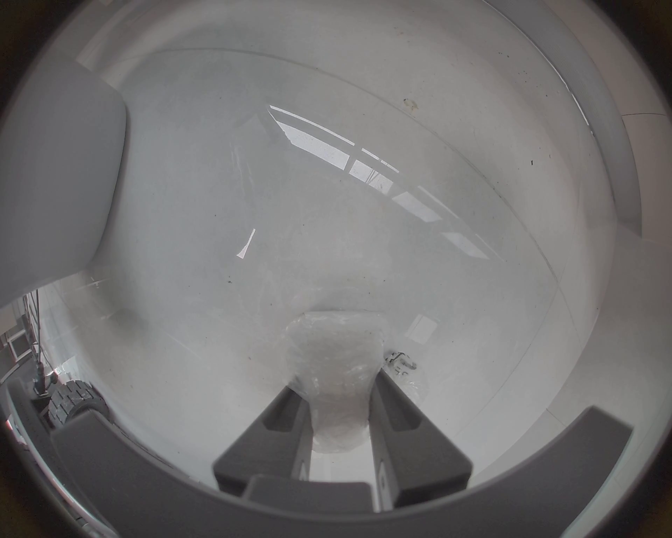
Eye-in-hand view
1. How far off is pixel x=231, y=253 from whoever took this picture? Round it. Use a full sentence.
From the viewpoint of this photo, pixel x=231, y=253 is 9 centimeters away.
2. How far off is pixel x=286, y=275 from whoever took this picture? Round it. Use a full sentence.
From the viewpoint of this photo, pixel x=286, y=275 is 10 centimeters away.
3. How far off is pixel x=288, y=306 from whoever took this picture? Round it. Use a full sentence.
From the viewpoint of this photo, pixel x=288, y=306 is 10 centimeters away.
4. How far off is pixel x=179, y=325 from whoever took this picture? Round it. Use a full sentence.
From the viewpoint of this photo, pixel x=179, y=325 is 10 centimeters away.
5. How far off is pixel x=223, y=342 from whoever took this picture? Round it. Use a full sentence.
From the viewpoint of this photo, pixel x=223, y=342 is 10 centimeters away.
